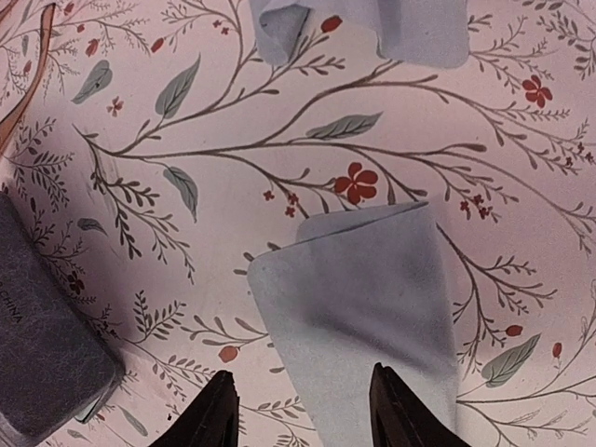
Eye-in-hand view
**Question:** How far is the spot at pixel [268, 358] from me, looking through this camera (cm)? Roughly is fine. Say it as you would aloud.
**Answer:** Thirteen centimetres.

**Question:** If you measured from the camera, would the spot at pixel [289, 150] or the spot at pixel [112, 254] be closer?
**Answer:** The spot at pixel [289, 150].

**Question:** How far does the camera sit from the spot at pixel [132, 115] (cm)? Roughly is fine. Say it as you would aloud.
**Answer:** Thirteen centimetres.

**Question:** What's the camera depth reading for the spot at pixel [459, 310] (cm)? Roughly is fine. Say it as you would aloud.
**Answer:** Eleven centimetres.

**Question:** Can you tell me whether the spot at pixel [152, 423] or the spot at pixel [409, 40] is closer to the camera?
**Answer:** The spot at pixel [409, 40].

